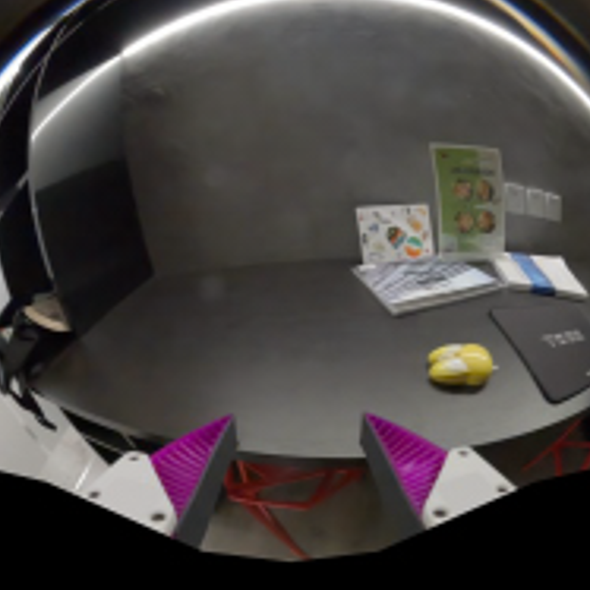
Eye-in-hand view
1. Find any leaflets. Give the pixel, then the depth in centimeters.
[427, 260], 67.3cm
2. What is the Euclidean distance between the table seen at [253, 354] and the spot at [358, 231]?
48.7cm or so.
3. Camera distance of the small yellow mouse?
Maybe 30.0cm.
